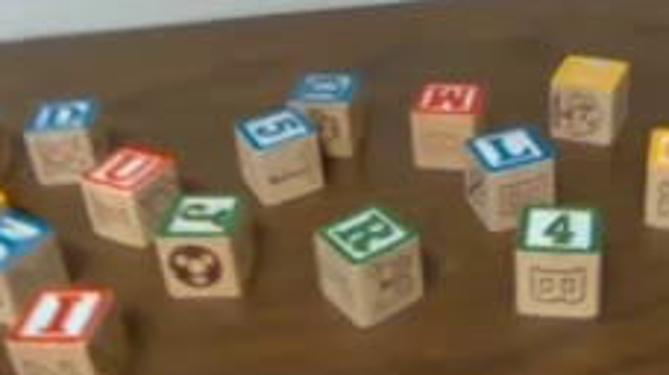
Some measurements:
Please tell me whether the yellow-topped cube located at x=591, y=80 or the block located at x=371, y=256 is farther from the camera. The yellow-topped cube is further away.
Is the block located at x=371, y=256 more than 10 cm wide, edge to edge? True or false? False
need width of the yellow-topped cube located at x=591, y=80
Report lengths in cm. About 3.4 cm.
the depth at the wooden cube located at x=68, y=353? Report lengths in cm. Maybe 32.3 cm.
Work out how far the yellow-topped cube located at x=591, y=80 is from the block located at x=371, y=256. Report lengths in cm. Approximately 16.1 cm.
